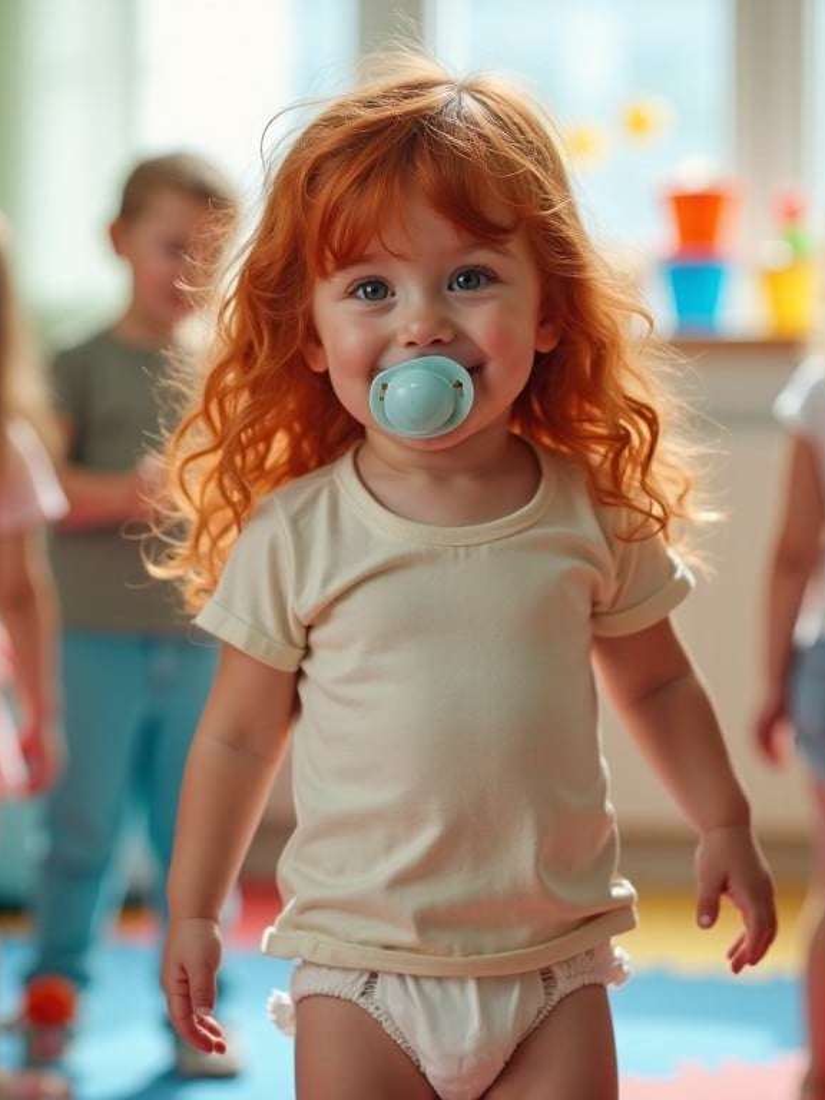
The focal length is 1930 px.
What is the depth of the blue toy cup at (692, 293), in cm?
336.3
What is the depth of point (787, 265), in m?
3.330
